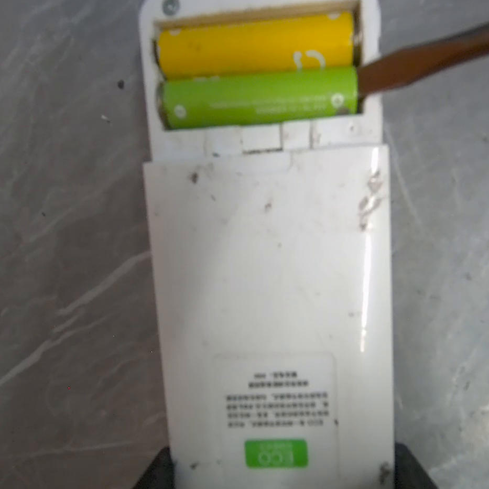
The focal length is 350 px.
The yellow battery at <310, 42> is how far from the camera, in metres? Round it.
Roughly 0.08 m from the viewpoint.
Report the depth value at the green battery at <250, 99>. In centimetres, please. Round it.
8 cm or so.
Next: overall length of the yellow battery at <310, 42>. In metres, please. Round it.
About 0.04 m.
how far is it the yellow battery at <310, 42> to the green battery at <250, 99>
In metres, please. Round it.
Just about 0.02 m.
